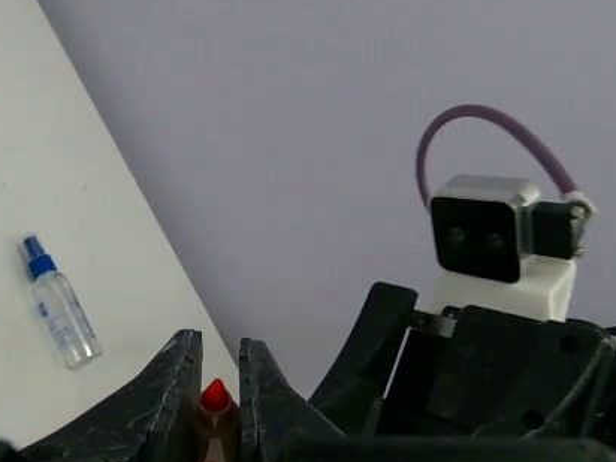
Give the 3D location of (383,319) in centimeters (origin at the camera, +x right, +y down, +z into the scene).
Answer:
(3.3, 4.0, 26.5)

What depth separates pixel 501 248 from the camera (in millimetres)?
267

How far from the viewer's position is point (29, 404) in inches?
17.67

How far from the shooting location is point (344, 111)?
2.527 feet

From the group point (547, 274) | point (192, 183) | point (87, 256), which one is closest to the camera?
point (547, 274)

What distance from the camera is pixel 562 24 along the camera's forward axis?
70.4cm

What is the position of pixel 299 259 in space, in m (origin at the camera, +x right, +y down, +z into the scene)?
(-0.013, 0.040, 0.807)

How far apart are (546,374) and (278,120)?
61.7 centimetres

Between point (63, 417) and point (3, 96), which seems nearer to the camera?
point (63, 417)

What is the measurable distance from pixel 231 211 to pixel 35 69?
0.308 m

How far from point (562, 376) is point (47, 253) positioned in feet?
1.492

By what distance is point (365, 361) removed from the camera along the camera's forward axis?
0.250 meters

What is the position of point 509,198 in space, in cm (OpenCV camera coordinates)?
(8.4, -1.3, 26.0)

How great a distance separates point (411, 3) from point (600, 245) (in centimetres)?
36.0

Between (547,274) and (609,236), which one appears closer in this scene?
(547,274)

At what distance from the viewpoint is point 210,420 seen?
0.122 meters

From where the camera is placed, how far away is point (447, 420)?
0.812 feet

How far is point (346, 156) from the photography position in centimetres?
77.7

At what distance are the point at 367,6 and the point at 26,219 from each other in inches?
18.67

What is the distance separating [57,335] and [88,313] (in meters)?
0.065

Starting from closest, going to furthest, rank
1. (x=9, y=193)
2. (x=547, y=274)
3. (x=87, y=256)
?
(x=547, y=274), (x=9, y=193), (x=87, y=256)

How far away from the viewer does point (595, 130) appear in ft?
2.324

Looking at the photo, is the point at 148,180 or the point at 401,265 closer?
the point at 401,265
